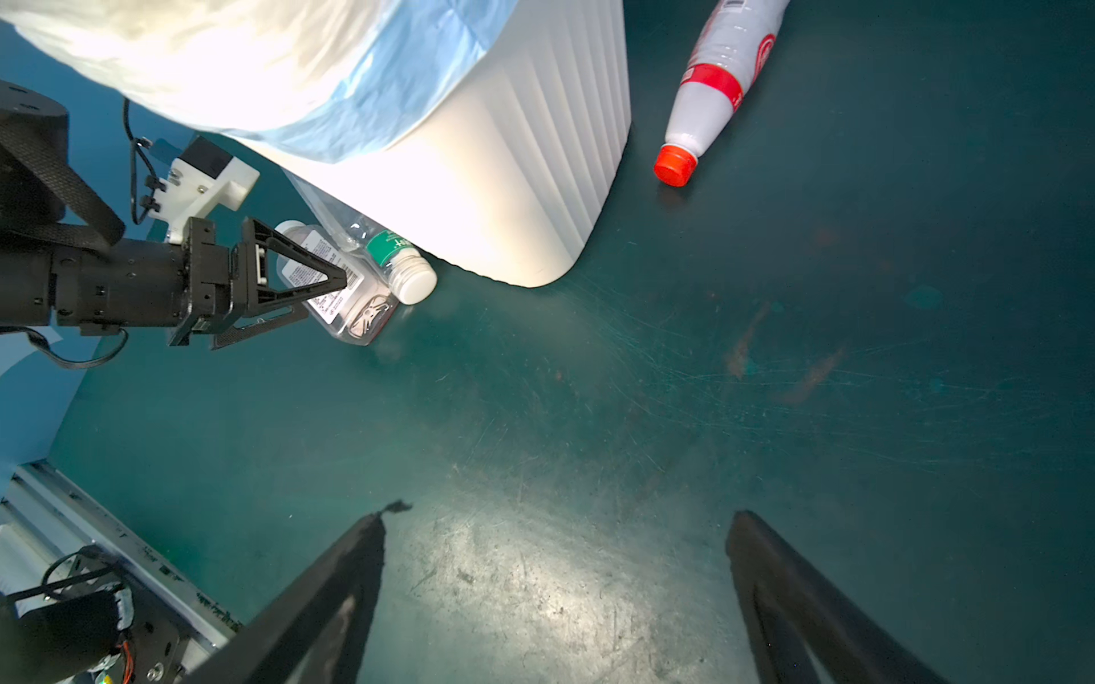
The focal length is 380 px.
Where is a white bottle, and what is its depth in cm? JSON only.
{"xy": [735, 41], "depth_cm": 28.4}
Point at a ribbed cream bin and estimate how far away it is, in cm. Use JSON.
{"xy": [492, 183], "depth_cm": 18.8}
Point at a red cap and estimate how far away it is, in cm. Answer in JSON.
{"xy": [674, 165], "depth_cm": 29.7}
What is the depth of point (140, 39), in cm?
9.0
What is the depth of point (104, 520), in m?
0.443
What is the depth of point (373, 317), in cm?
36.4
